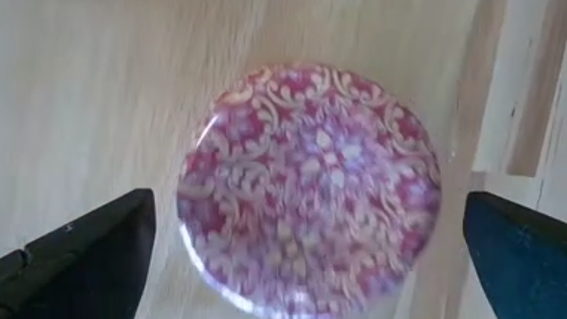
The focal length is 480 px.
Query: Where along the depth axis is the pink holder at (310, 190), counting from the camera? (in inches)
Result: 4.1 inches
Query: If I'm looking through this camera, how far away is point (305, 55)? (in inches)
Result: 5.6 inches
Query: Quick one: how much further out is point (484, 52) than point (142, 73)? (in inches)
Result: 6.3 inches
